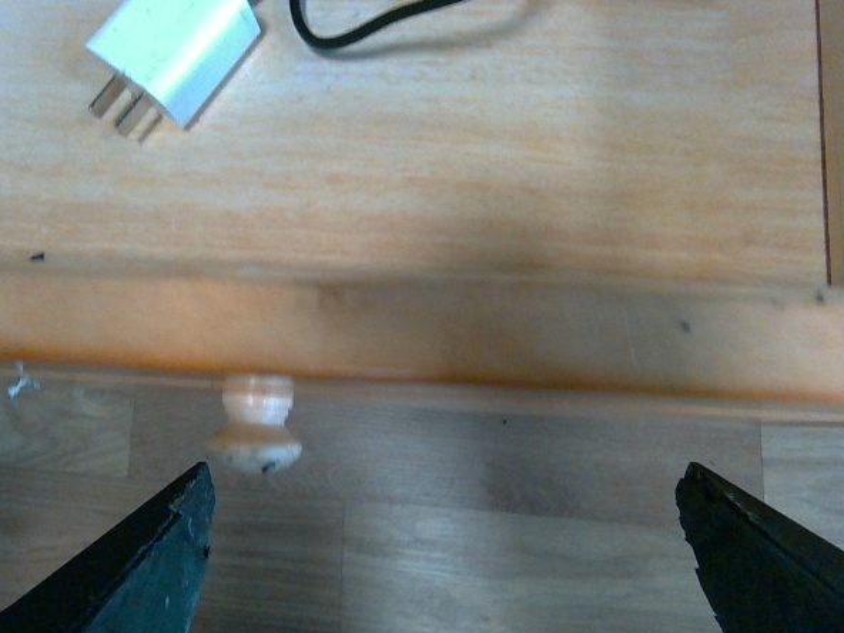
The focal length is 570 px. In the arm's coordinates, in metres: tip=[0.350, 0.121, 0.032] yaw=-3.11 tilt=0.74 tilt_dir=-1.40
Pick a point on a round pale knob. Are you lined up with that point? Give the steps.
Round pale knob: at (255, 442)
Spot straight below the gripper: (451, 471)
Gap right in the picture ≈ -0.045 m
Gap up in the picture ≈ 0.007 m
Picture right, in the arm's axes = (cos(yaw), sin(yaw)) = (cos(-3.11), sin(-3.11)) = (-1.000, -0.032)
Picture up, in the arm's axes = (-sin(yaw), cos(yaw)) = (0.032, -1.000)
Move = gap right × picture right + gap up × picture up = -0.045 × (-1.000, -0.032) + 0.007 × (0.032, -1.000) = (0.045, -0.006) m
Target = tip + move = (0.350, 0.121) + (0.045, -0.006) = (0.395, 0.115) m
Length of the move = √(0.045² + (-0.006)²) = 0.045 m
Lined up (within 0.02 m)? 0.045 ≥ 0.02, so no
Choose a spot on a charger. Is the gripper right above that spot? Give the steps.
Charger: at (170, 50)
Spot straight below the gripper: (451, 471)
Gap right in the picture ≈ -0.087 m
Gap up in the picture ≈ 0.134 m
Picture right, in the arm's axes = (cos(yaw), sin(yaw)) = (cos(-3.11), sin(-3.11)) = (-1.000, -0.032)
Picture up, in the arm's axes = (-sin(yaw), cos(yaw)) = (0.032, -1.000)
Move = gap right × picture right + gap up × picture up = -0.087 × (-1.000, -0.032) + 0.134 × (0.032, -1.000) = (0.091, -0.131) m
Target = tip + move = (0.350, 0.121) + (0.091, -0.131) = (0.441, -0.010) m
Length of the move = √(0.091² + (-0.131)²) = 0.160 m
Lined up (within 0.02 m)? 0.160 ≥ 0.02, so no
